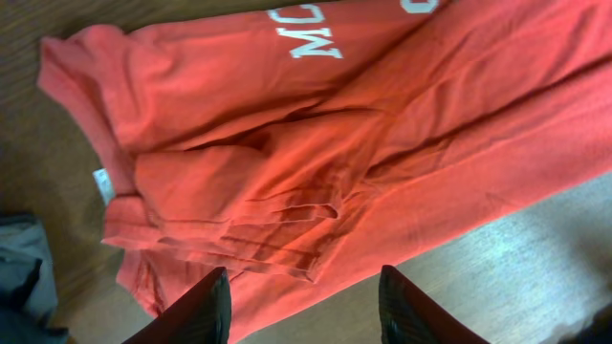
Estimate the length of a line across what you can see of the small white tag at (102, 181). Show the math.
Physical size ≈ 2.6 cm
Edges: (98, 170), (110, 199)
Size in the image = √((110 − 98)² + (199 − 170)²) = 31 px
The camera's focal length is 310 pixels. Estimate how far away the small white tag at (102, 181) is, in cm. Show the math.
Distance from the camera = focal length × physical size ÷ size in the image = 310 × 2.6 ÷ 31 = 26.0 cm
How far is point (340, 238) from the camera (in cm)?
27.4
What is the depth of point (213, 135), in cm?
25.0
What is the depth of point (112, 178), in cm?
25.4
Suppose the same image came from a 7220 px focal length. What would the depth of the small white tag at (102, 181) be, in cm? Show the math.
Distance from the camera = focal length × physical size ÷ size in the image = 7220 × 2.6 ÷ 31 = 605.5 cm
